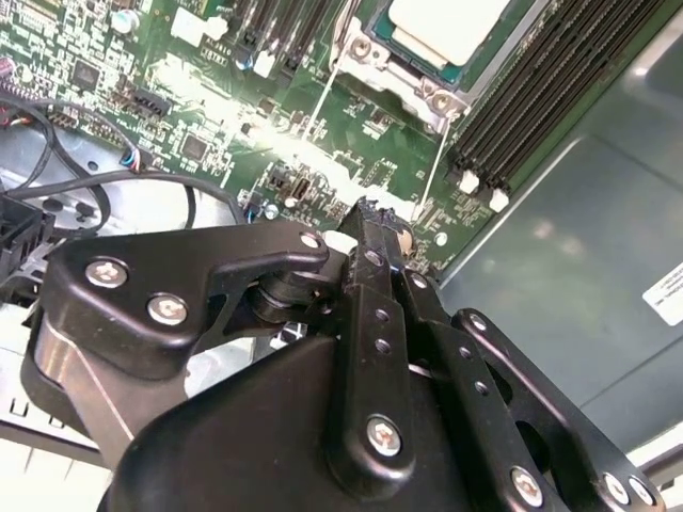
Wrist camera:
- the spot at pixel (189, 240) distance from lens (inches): 3.5
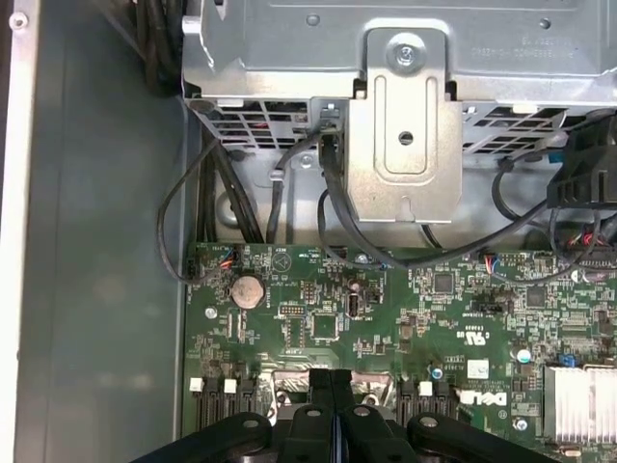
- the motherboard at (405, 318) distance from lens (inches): 9.4
